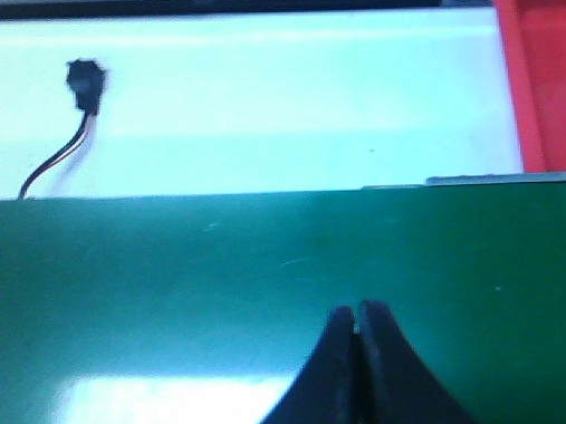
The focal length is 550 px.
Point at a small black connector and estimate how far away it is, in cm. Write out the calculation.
Position in the image: (85, 76)
Endpoints: (81, 110), (88, 60)
Size in the image = sqrt((88 - 81)^2 + (110 - 60)^2) = 50 px
Physical size ≈ 3.5 cm
Depth = focal length * physical size / size in the image = 550 * 3.5 / 50 = 38.5 cm
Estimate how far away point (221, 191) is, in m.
0.359
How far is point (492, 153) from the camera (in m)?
0.361
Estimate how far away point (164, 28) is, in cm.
41.2
